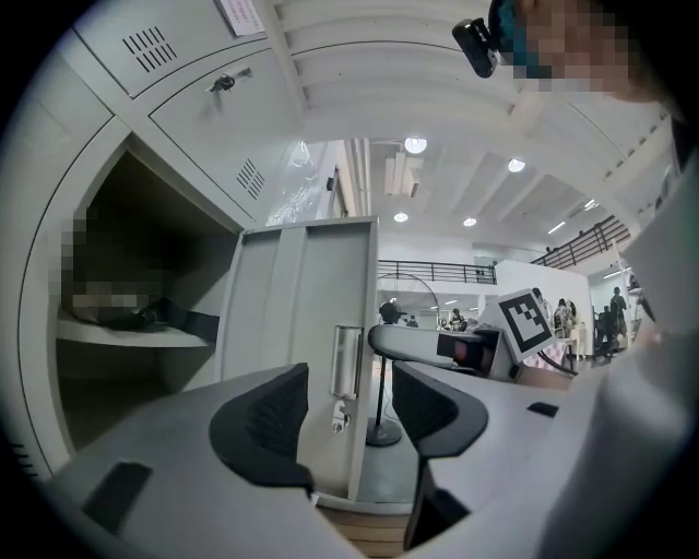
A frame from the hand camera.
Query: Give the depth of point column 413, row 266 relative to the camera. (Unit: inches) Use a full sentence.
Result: Point column 413, row 266 appears at a camera distance of 238.5 in.
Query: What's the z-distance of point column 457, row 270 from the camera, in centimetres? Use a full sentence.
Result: The distance from the camera to point column 457, row 270 is 559.7 cm.
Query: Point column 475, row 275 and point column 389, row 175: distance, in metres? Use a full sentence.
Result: The segment joining point column 475, row 275 and point column 389, row 175 has a length of 4.789 m.
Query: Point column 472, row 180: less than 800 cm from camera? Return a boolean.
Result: true
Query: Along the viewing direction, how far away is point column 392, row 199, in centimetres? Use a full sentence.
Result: The estimated depth of point column 392, row 199 from the camera is 495.5 cm.
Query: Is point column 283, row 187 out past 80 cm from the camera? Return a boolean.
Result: false
